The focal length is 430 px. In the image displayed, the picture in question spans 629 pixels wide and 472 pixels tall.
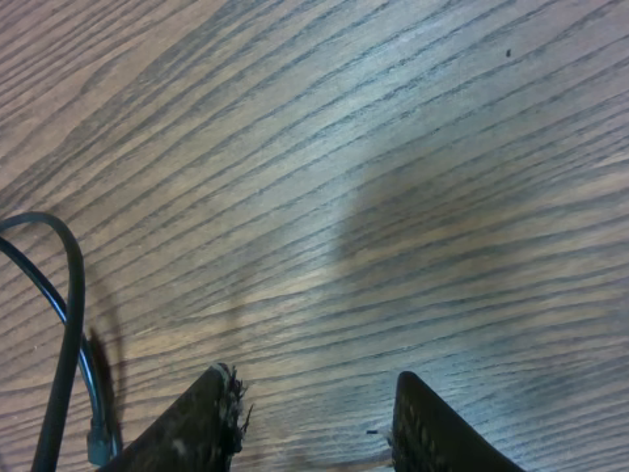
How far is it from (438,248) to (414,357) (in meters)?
0.048

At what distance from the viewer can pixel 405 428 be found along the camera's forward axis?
0.271 ft

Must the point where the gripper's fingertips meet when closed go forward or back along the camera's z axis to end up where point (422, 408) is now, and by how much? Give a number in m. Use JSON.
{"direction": "back", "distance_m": 0.022}

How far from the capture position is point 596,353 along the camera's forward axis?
162 millimetres

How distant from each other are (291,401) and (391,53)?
0.156 meters

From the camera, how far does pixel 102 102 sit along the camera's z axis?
19.3 cm

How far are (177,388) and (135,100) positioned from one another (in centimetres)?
13.8

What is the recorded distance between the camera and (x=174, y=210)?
0.636 ft

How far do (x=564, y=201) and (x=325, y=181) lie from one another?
9.1 centimetres

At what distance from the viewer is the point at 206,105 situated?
0.598 feet

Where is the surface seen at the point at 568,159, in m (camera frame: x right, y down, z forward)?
(0.093, -0.028, 0.153)

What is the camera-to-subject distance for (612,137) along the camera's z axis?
14.9cm

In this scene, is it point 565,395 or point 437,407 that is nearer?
point 437,407

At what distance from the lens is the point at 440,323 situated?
6.87 inches

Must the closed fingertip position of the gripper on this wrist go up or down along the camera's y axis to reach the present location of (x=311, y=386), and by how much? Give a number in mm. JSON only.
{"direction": "down", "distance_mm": 34}

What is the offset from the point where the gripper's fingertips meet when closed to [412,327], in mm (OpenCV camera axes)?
(39, 4, 83)

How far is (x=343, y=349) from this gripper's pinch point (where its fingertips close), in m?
0.093

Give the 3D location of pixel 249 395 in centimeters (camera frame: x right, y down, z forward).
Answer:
(-3.1, 7.5, 20.1)

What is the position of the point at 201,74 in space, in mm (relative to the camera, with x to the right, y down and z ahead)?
(-48, -69, 180)

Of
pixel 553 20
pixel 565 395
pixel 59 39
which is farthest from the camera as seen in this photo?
pixel 59 39

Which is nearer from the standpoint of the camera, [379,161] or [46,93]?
[379,161]

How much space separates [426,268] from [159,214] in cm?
12.1

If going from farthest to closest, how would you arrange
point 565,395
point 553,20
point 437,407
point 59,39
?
point 59,39 → point 565,395 → point 553,20 → point 437,407

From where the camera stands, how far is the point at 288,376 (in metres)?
0.195

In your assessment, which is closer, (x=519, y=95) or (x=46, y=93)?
(x=519, y=95)

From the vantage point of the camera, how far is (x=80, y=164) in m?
0.201

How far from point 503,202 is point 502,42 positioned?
5.8 cm
